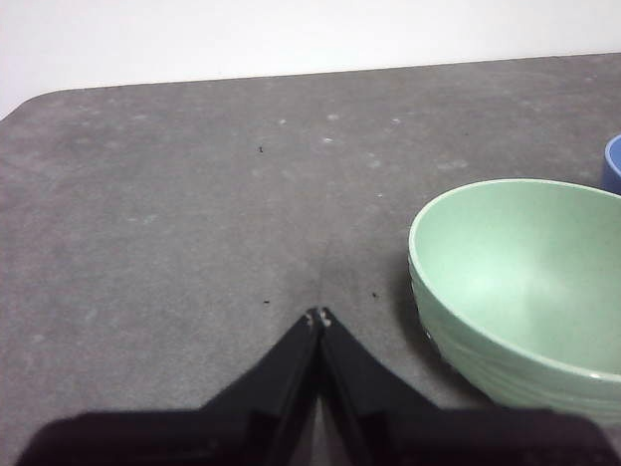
line length the surface at (53,221) to the surface at (146,289): 15 cm
line length the surface at (597,48) to the surface at (445,252): 75 cm
line length the surface at (94,72) to the surface at (383,229): 59 cm
the surface at (146,289) observed depth: 33 cm
range to the surface at (94,72): 73 cm
nearer to lens (the surface at (445,252) / the surface at (383,229)): the surface at (445,252)
